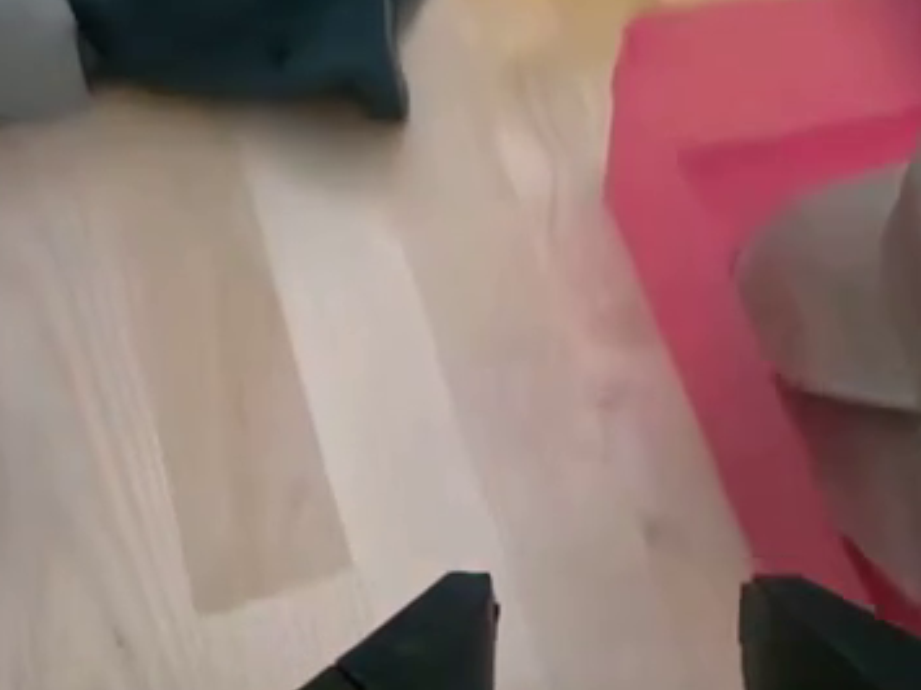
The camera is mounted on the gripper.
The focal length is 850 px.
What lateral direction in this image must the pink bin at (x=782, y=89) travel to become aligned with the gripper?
Left

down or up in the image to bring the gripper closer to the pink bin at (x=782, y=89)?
Up

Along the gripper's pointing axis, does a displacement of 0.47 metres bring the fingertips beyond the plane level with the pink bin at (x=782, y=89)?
Yep

